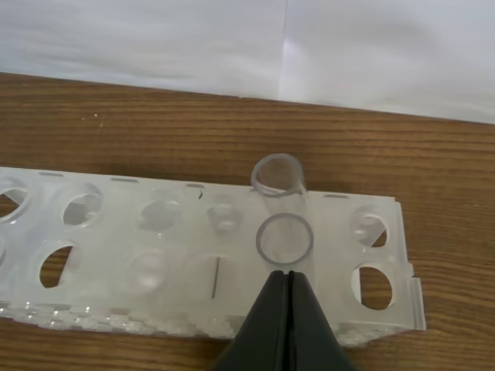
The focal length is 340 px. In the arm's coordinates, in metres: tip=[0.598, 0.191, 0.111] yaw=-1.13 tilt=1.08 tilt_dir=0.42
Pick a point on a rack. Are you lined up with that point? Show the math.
Rack: pixel (83, 258)
Spot straight below the gripper: (275, 350)
Gap right in the picture ≈ -0.078 m
Gap up in the picture ≈ 0.017 m
Picture right, in the arm's axes = (cos(yaw), sin(yaw)) = (cos(-1.13), sin(-1.13)) = (0.427, -0.904)
Picture up, in the arm's axes = (-sin(yaw), cos(yaw)) = (0.904, 0.427)
Move = gap right × picture right + gap up × picture up = -0.078 × (0.427, -0.904) + 0.017 × (0.904, 0.427) = (-0.018, 0.078) m
Goal = tip + move = (0.598, 0.191) + (-0.018, 0.078) = (0.580, 0.269) m
Length of the move = √((-0.018)² + 0.078²) = 0.080 m
Lined up (within 0.02 m)? 0.080 ≥ 0.02, so no
